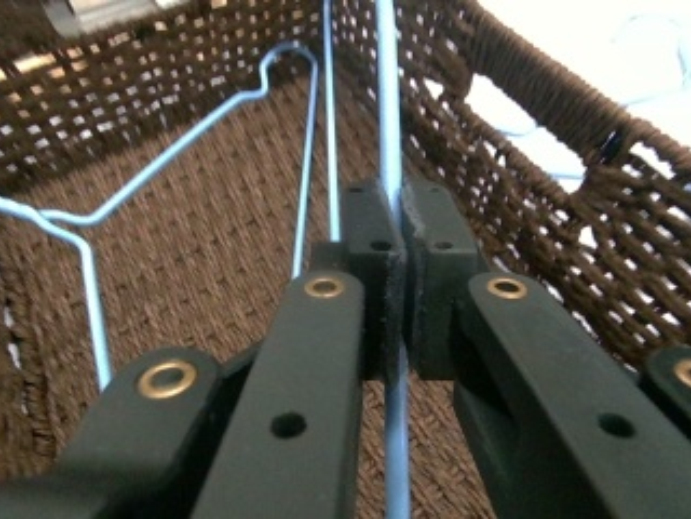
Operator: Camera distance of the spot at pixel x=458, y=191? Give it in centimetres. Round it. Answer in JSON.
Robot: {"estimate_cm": 28}
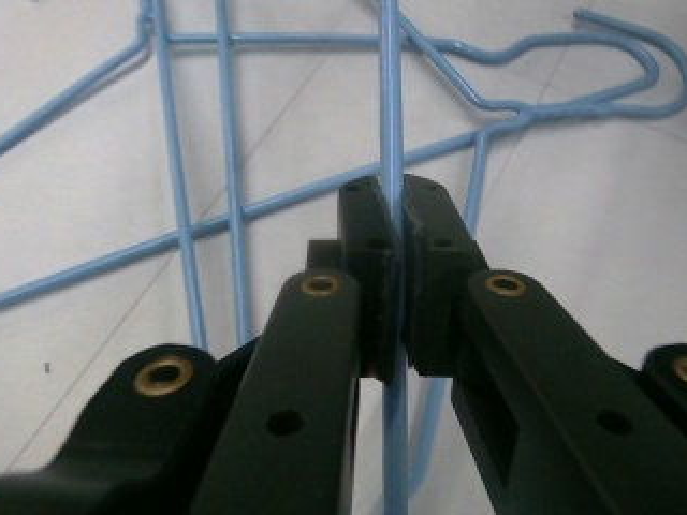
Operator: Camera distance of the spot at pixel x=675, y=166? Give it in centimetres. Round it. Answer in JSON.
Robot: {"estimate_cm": 18}
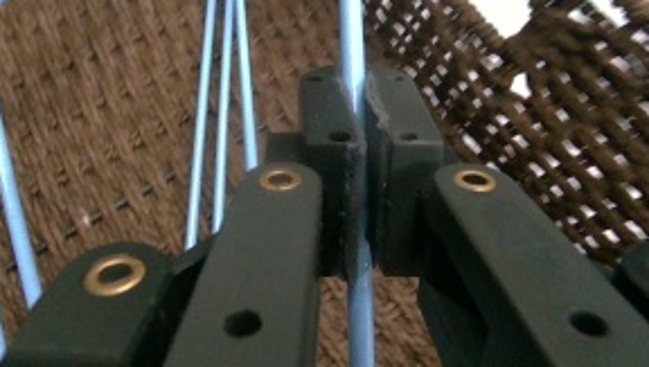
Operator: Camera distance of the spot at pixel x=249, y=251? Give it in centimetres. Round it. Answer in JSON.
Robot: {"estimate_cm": 6}
